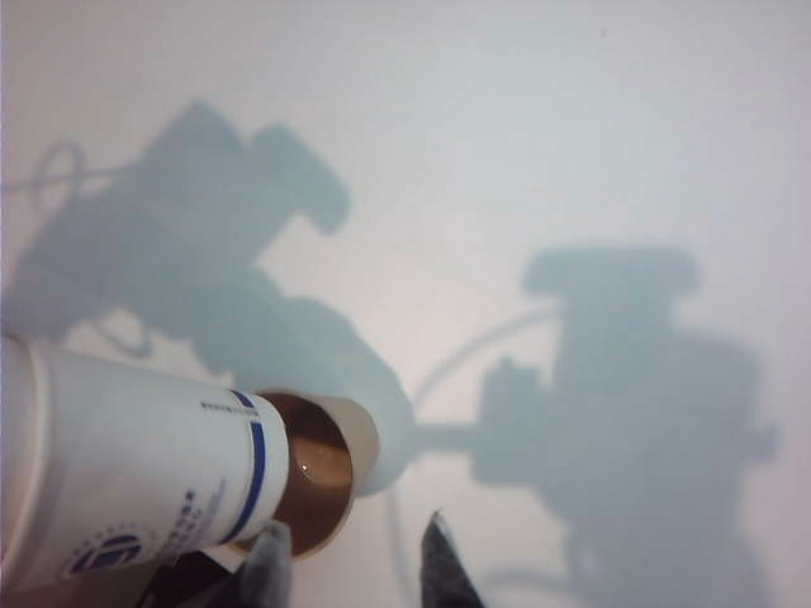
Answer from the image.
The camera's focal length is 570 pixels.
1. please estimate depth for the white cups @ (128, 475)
15.7 centimetres
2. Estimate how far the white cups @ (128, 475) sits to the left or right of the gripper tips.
6.9 centimetres left
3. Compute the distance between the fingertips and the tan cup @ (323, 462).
25.8 centimetres
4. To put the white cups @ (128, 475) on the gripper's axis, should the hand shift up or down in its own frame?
down
